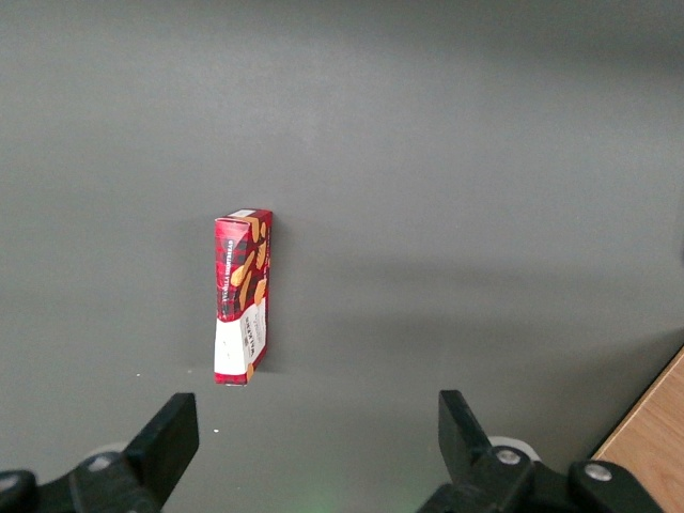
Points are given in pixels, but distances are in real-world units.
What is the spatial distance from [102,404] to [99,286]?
0.601ft

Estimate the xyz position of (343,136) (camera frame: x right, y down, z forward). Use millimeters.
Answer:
(-2, -154, 507)

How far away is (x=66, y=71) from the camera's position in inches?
19.27

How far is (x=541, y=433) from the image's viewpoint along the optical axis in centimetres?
62.4

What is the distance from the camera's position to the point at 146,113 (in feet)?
1.642

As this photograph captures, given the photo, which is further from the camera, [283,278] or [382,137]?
[283,278]

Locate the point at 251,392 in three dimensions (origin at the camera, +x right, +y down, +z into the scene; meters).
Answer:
(-0.137, 0.192, 0.607)

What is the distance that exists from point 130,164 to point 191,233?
112 mm

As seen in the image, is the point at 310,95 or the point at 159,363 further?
the point at 159,363

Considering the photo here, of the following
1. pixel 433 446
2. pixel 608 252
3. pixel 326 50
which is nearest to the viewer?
pixel 326 50

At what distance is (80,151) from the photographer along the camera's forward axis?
51.1 centimetres

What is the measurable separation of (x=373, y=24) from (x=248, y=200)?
255 millimetres

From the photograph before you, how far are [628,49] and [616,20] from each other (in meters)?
0.036

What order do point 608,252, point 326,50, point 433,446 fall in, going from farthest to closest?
1. point 433,446
2. point 608,252
3. point 326,50

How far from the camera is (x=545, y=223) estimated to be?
1.743ft

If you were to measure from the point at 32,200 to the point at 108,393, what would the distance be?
0.934 feet

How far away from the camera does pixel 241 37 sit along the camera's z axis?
0.478 meters

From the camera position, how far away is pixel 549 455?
0.662 meters

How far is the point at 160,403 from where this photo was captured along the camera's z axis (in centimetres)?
63.8

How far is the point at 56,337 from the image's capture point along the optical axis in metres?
0.574

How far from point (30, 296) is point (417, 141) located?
21.78 inches

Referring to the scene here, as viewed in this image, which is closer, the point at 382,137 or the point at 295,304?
the point at 382,137

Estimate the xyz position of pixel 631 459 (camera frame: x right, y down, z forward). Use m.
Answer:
(0.412, 0.284, 0.594)
